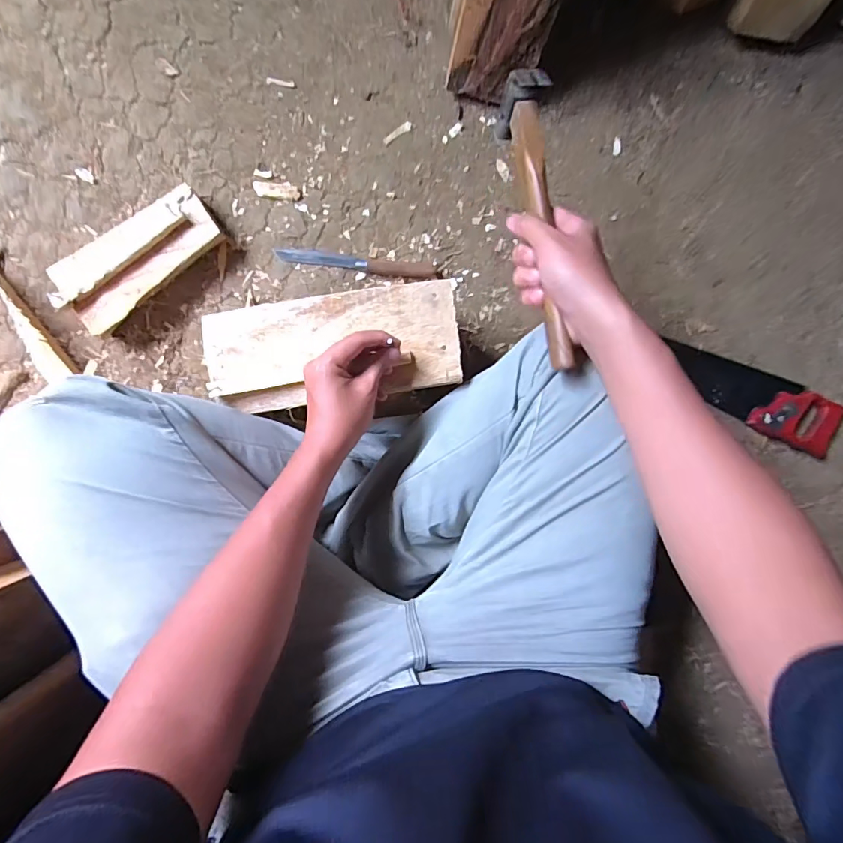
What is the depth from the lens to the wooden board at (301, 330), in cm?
52.0
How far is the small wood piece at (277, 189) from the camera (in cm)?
63.7
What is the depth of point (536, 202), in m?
0.419
